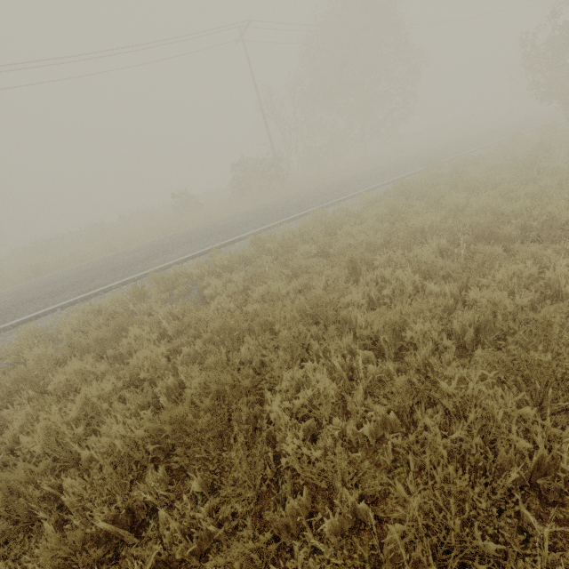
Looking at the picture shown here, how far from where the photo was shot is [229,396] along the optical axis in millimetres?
3209

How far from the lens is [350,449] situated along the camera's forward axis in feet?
8.59

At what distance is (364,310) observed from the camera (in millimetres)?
3818

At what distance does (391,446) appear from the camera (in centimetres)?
232

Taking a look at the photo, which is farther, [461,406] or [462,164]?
[462,164]

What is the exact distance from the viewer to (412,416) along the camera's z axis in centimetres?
276

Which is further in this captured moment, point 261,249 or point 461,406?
point 261,249

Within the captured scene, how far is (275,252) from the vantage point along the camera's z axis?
798 cm

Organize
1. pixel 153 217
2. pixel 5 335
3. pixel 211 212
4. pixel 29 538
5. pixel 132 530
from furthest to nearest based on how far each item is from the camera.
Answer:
pixel 153 217 > pixel 211 212 > pixel 5 335 > pixel 29 538 > pixel 132 530

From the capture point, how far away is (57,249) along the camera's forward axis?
23.8 metres

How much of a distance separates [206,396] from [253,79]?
2625cm

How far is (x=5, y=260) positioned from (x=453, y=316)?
34.4 metres

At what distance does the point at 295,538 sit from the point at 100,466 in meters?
2.36

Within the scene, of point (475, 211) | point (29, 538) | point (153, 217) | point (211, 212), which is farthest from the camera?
point (153, 217)

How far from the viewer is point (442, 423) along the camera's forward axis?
2.38 meters

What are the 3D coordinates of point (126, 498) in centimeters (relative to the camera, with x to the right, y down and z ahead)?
(-147, 200, 266)

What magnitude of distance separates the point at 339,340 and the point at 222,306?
2771 mm

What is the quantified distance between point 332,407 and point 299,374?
1.59 feet

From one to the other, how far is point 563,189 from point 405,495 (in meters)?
8.38

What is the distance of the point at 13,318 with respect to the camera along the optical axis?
27.3 ft

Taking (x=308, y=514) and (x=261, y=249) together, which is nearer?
(x=308, y=514)

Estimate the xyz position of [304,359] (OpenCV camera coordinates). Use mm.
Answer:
(264, 990, 3750)

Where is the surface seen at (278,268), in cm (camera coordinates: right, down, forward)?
(-14, -39, 679)
